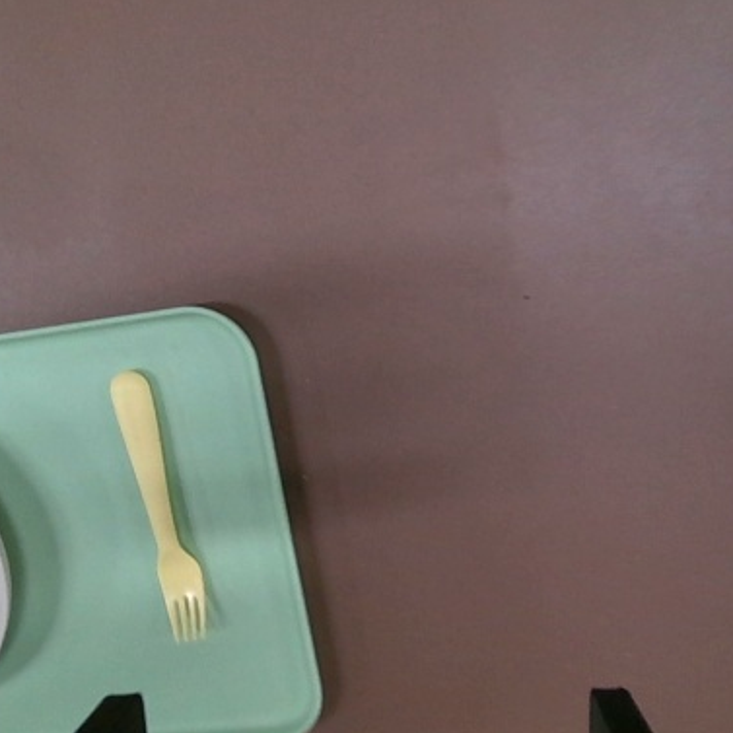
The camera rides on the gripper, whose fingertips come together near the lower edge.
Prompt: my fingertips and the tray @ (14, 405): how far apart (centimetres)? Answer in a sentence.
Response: The distance separating the tray from the fingertips is 34.2 centimeters.

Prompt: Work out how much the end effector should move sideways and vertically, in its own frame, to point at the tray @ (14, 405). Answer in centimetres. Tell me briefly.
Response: Move the gripper 21.3 centimeters left and 4.2 centimeters up.

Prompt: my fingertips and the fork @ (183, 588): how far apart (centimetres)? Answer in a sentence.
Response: The distance separating the fork @ (183, 588) from the fingertips is 30.4 centimeters.

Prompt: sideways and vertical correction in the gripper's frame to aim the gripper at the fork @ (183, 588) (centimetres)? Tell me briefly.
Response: Move the gripper 12.4 centimeters left and 6.6 centimeters down.

